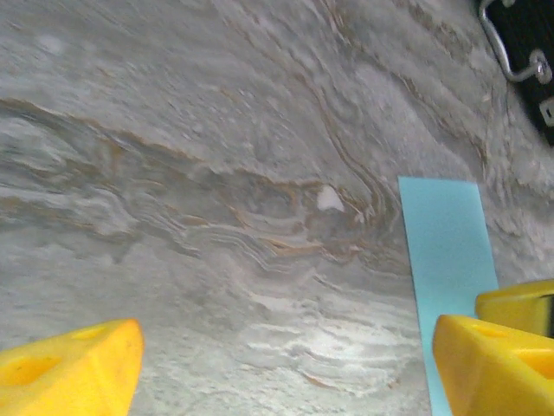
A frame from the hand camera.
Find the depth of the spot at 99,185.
16.8 centimeters
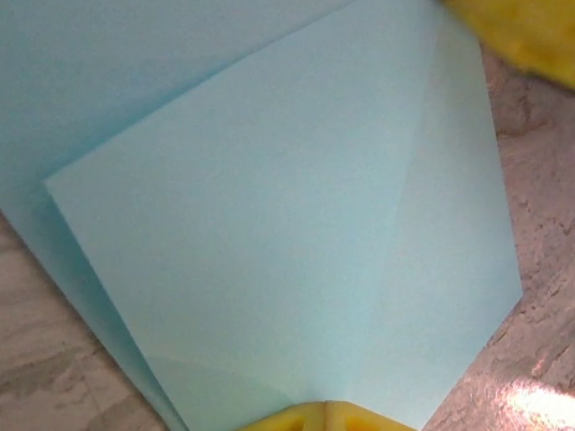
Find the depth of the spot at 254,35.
7.4 centimeters
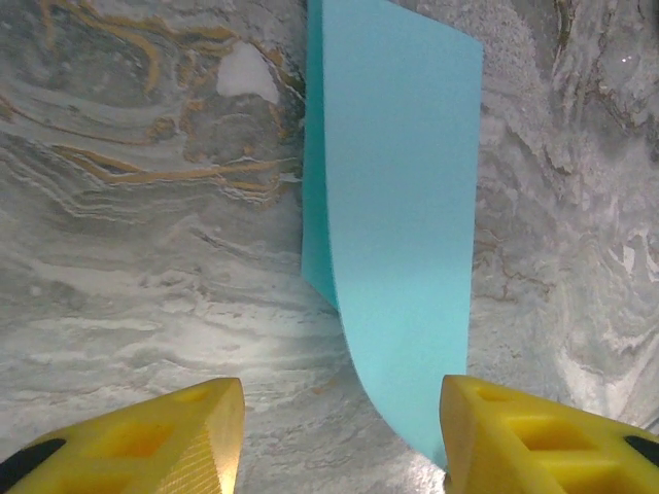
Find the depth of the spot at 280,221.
14.9 centimeters
